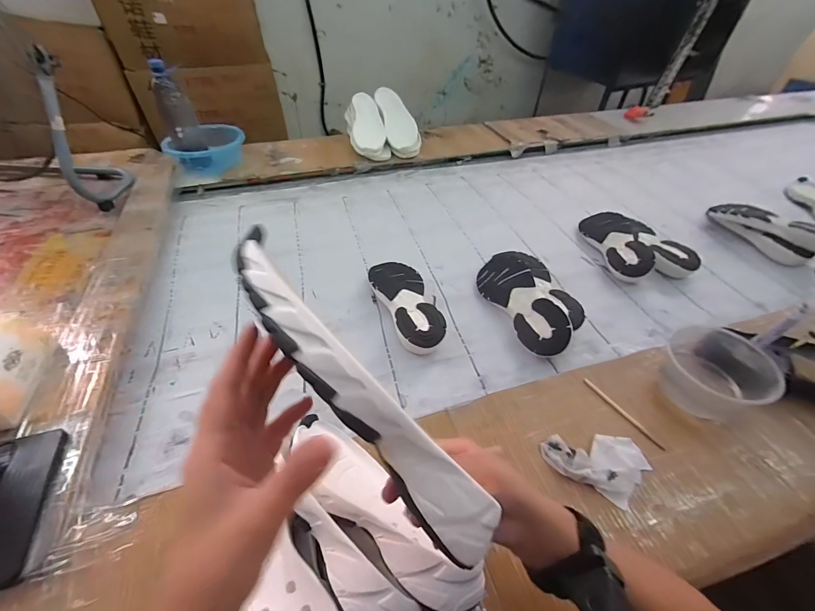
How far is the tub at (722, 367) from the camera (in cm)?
52.9
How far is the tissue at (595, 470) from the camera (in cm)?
45.0
